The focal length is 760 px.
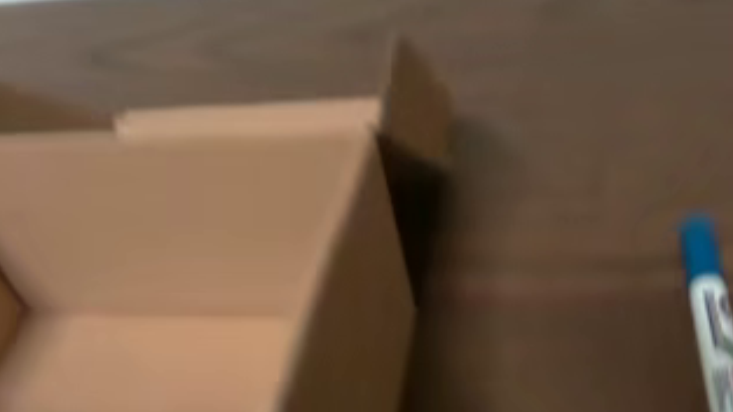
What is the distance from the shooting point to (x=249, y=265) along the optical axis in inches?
12.68

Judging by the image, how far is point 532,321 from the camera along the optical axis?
1.008ft

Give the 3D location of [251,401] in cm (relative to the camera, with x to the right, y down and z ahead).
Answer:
(-4.4, 7.7, 30.9)

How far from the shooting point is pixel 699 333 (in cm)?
27.2

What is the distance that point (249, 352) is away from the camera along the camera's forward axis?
1.081 ft

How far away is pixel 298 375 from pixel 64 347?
0.20m

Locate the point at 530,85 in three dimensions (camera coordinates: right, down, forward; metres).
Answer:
(0.096, -0.070, 0.432)

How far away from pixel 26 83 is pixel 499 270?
383 mm

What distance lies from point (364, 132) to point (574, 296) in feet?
0.39

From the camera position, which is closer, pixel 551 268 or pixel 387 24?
pixel 551 268

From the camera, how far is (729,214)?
12.83 inches

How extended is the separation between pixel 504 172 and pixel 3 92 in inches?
9.16

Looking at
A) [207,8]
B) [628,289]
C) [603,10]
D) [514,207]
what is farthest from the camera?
[207,8]

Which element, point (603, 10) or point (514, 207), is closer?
point (514, 207)

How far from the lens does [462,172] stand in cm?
38.7

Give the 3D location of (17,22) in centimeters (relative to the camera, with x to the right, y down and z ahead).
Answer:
(-27.4, -14.6, 63.8)

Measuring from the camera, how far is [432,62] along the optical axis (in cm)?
47.0

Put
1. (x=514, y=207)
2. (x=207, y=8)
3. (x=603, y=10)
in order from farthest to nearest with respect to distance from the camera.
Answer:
(x=207, y=8) → (x=603, y=10) → (x=514, y=207)

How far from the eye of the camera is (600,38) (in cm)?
45.3

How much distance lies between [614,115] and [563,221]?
86 millimetres

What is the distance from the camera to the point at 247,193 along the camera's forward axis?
29.4 centimetres

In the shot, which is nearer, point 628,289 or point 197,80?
point 628,289

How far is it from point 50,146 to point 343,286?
0.14 metres
